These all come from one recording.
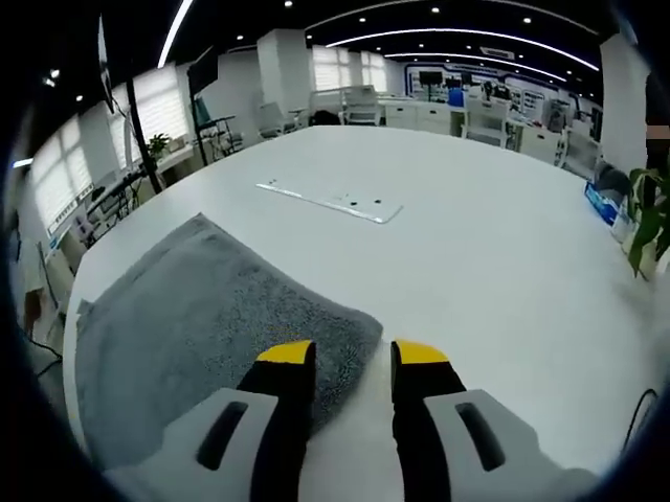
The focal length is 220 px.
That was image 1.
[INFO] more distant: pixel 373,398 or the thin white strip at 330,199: The thin white strip at 330,199
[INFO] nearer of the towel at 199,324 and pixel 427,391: Pixel 427,391
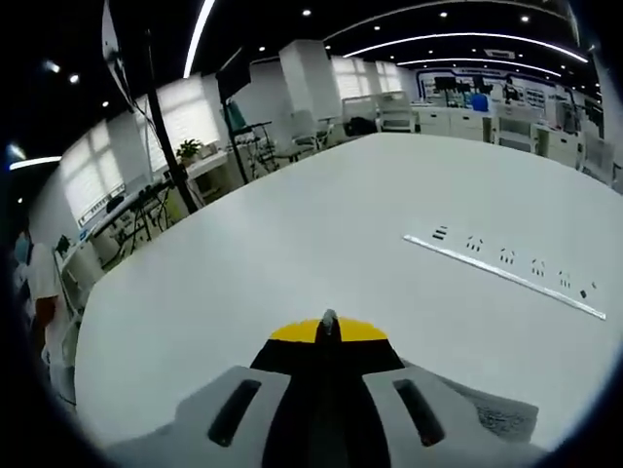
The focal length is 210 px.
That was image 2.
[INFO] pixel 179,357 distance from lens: 131 millimetres
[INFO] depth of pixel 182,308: 187 millimetres
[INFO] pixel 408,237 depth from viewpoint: 217 millimetres
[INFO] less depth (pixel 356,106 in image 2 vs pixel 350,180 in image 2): Pixel 350,180 in image 2
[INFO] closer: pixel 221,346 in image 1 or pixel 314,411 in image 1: Pixel 314,411 in image 1
